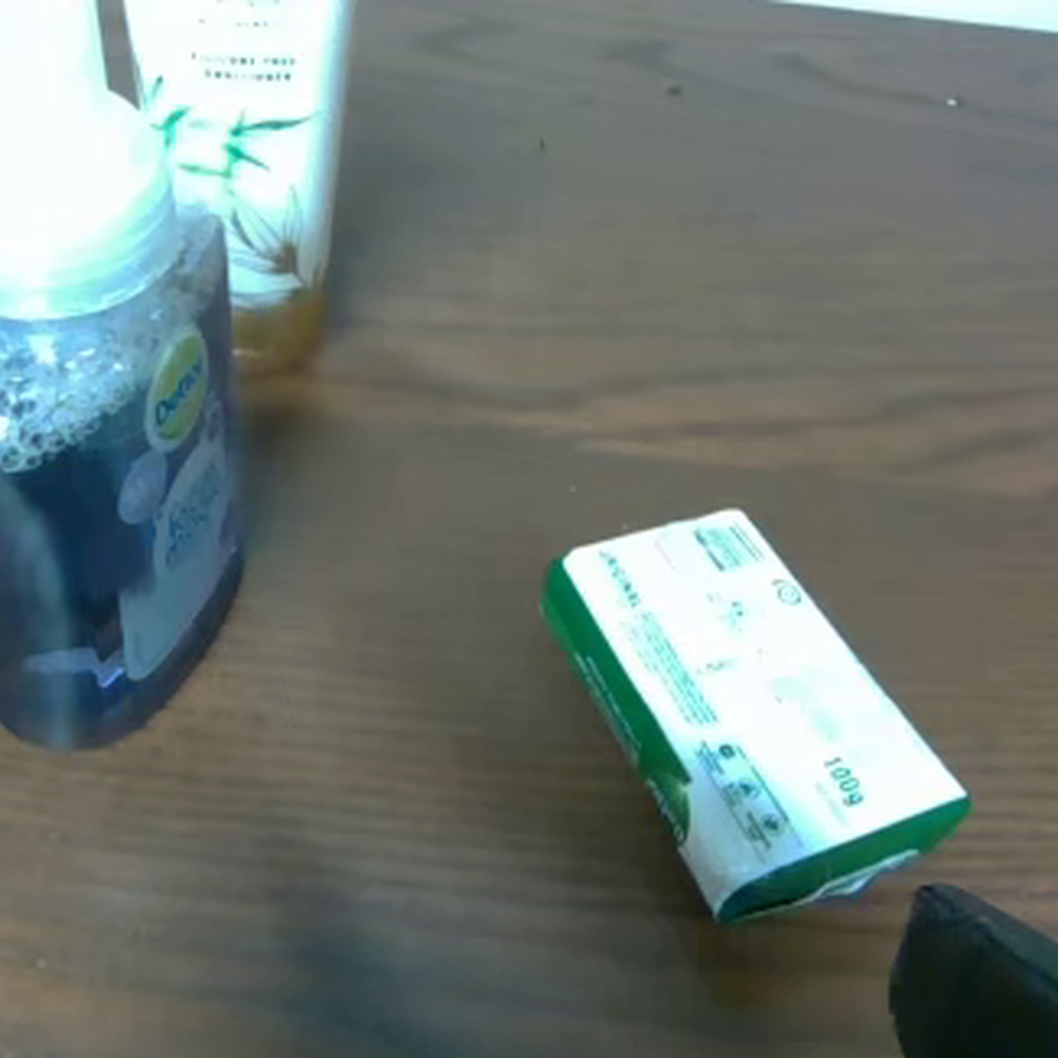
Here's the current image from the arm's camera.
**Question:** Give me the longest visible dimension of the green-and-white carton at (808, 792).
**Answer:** 9.0 centimetres

